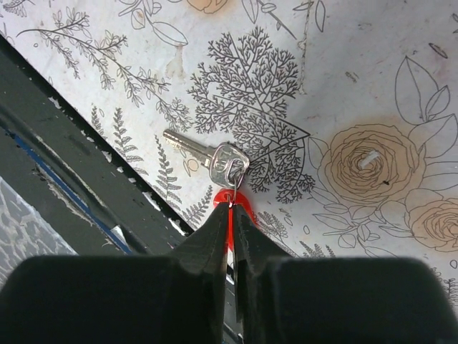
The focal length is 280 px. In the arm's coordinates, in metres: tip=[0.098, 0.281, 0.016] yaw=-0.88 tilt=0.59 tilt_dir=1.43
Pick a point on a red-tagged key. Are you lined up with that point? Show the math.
Red-tagged key: pixel (225, 195)
Spot straight below the gripper: (237, 201)
Error right in the picture ≈ -0.007 m
Error up in the picture ≈ 0.003 m
Picture right, in the arm's axes = (cos(yaw), sin(yaw)) = (cos(-0.88), sin(-0.88)) = (0.637, -0.771)
Picture up, in the arm's axes = (-sin(yaw), cos(yaw)) = (0.771, 0.637)
Move = error right × picture right + error up × picture up = -0.007 × (0.637, -0.771) + 0.003 × (0.771, 0.637) = (-0.002, 0.007) m
Target = tip + move = (0.098, 0.281) + (-0.002, 0.007) = (0.096, 0.288) m
Length of the move = √((-0.002)² + 0.007²) = 0.007 m
Lined up (within 0.02 m)? 0.007 < 0.02, so yes
